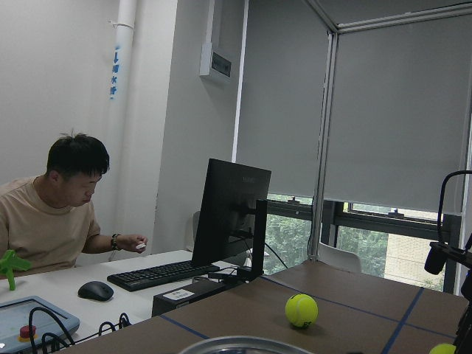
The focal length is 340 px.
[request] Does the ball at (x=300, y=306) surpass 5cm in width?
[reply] yes
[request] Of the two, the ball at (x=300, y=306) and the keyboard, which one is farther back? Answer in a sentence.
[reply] That would be the keyboard.
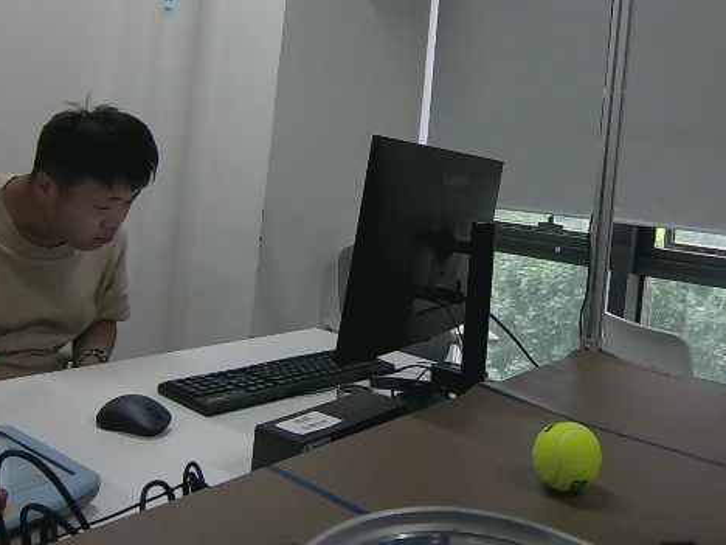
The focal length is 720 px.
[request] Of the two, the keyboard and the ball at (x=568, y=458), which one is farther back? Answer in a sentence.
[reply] That would be the keyboard.
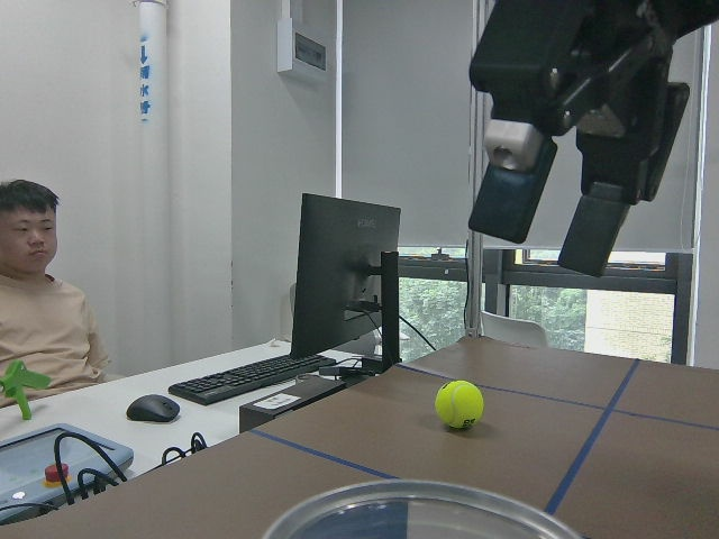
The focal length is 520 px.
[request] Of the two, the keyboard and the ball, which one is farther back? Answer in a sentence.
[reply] That would be the keyboard.
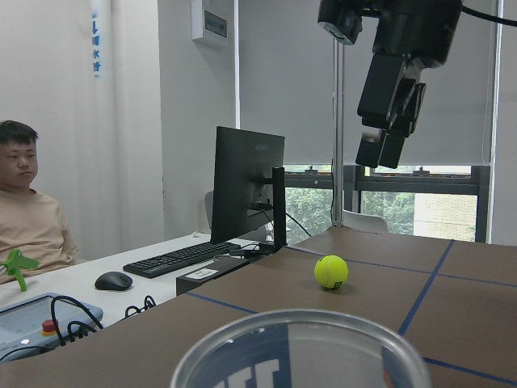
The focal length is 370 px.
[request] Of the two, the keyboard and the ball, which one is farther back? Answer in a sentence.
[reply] That would be the keyboard.
